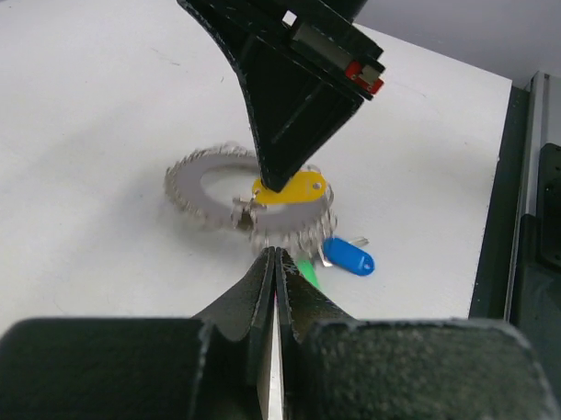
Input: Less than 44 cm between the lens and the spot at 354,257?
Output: yes
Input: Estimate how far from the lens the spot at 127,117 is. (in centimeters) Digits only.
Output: 40
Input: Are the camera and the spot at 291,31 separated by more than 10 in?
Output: no
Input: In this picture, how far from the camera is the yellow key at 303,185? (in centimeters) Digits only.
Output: 24
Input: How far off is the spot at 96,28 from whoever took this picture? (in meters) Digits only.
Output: 0.51
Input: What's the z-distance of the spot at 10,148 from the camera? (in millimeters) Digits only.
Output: 353
